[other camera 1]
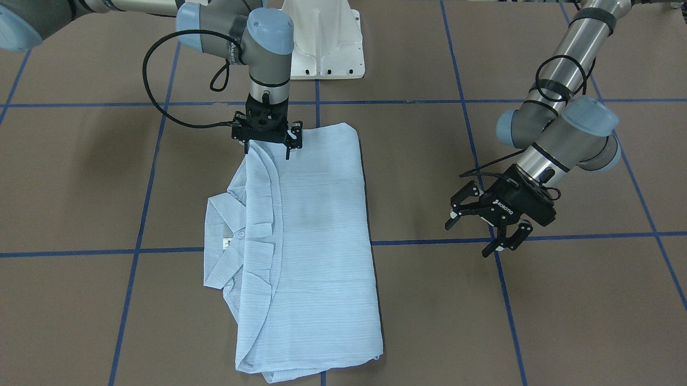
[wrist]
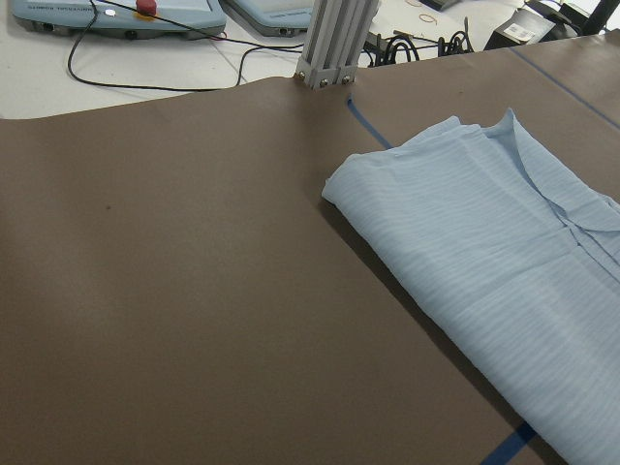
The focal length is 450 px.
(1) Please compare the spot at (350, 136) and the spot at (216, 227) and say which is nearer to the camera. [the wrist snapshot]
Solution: The spot at (216, 227), I think.
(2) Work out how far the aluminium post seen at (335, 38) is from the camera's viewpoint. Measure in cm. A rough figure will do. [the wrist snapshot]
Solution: Roughly 46 cm.
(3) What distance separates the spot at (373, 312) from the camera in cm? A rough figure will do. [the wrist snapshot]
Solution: Somewhere near 33 cm.
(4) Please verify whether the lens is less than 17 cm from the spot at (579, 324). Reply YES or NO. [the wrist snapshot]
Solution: NO
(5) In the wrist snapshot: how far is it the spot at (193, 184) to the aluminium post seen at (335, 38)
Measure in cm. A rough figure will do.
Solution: Roughly 22 cm in a straight line.
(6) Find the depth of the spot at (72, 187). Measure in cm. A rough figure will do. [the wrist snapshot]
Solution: The depth is 34 cm.
